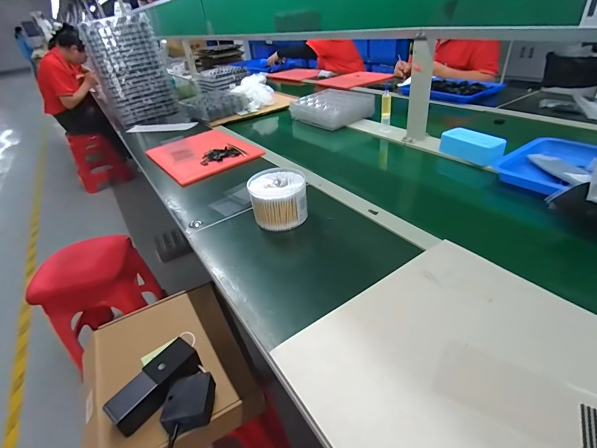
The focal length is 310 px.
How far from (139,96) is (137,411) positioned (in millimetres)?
1259

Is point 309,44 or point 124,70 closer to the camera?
point 124,70

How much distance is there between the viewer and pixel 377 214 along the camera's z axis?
600 mm

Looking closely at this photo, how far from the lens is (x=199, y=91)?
1.882 m

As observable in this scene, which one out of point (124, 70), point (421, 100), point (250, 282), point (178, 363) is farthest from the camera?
point (124, 70)

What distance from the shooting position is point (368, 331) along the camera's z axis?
0.397 metres

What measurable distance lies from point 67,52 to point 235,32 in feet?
4.553

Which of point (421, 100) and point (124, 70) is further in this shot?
point (124, 70)

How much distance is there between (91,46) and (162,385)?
1.307 metres

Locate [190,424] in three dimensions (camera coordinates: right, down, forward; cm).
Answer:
(-17.1, 31.8, 49.9)

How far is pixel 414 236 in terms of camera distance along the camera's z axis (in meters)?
0.538

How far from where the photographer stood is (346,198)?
66.9cm

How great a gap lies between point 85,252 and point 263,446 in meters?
0.857

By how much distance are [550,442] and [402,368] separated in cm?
13.6

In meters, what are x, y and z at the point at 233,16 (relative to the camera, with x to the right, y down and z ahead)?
(-0.334, -1.071, 1.620)

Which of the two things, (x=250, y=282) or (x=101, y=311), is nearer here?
(x=250, y=282)

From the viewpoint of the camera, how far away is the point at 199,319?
0.705 metres

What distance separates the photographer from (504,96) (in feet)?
3.851

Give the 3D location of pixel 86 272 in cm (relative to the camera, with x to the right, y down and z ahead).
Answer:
(-69.0, 15.7, 102.4)

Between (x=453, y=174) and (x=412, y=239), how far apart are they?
401mm

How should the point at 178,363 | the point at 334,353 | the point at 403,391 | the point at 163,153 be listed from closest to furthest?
the point at 403,391 < the point at 334,353 < the point at 178,363 < the point at 163,153

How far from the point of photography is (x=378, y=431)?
32.1 centimetres

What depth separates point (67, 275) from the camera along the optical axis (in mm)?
1003
